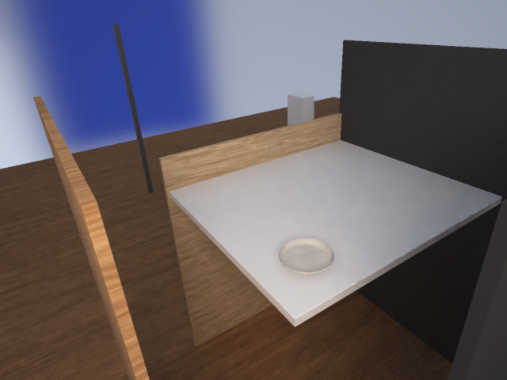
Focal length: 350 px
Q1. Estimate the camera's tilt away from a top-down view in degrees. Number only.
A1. 63

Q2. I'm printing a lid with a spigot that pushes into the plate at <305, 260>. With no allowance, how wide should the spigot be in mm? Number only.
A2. 160

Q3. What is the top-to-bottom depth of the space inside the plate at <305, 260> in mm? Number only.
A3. 16

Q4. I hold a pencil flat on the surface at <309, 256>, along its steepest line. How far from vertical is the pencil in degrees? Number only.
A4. 90

